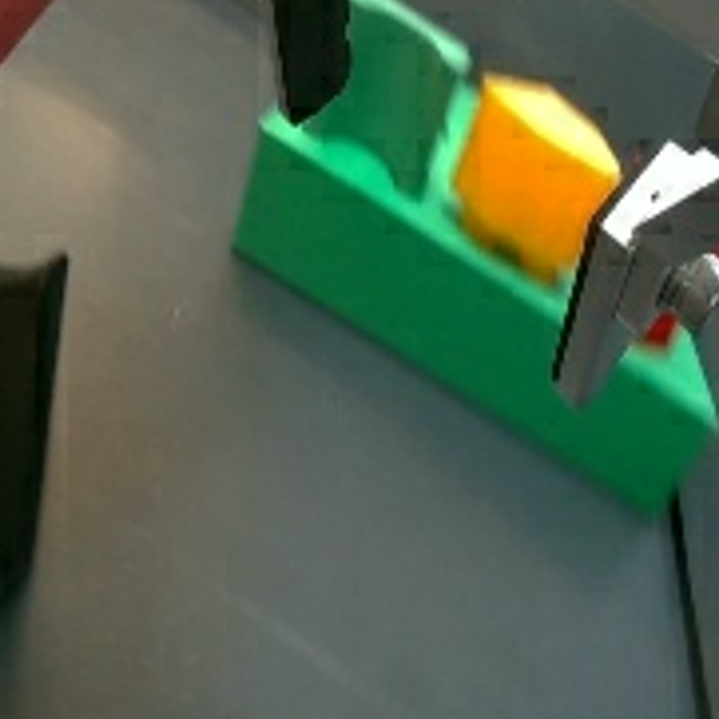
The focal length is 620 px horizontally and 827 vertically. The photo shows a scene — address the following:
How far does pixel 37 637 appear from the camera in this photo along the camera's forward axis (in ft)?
0.53

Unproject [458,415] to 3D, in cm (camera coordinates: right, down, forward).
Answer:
(4.6, 1.9, 28.6)

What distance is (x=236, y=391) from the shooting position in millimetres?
242

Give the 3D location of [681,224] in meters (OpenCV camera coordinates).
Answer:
(0.051, -0.016, 0.094)

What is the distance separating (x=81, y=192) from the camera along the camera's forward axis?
0.927 feet

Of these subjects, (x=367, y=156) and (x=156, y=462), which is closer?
(x=156, y=462)

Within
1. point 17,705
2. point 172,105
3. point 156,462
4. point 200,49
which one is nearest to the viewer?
point 17,705

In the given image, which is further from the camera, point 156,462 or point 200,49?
point 200,49

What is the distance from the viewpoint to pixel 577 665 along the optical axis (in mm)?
219

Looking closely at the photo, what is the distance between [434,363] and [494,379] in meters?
0.03

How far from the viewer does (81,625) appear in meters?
0.17

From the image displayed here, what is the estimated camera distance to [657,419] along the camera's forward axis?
0.901 feet

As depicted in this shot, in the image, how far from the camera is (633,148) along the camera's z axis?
0.48 metres

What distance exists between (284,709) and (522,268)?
0.18 m

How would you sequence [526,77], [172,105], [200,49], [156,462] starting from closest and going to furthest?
[156,462]
[172,105]
[200,49]
[526,77]

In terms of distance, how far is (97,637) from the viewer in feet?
0.55

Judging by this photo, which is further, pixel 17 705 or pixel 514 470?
pixel 514 470

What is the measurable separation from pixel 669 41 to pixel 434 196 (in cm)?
28.4

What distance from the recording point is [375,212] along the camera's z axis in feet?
0.90

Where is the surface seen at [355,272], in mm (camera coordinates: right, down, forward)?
(-1, -30, 287)

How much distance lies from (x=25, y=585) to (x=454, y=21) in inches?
17.38

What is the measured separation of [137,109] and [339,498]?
0.22 meters

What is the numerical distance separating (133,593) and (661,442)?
0.744 feet
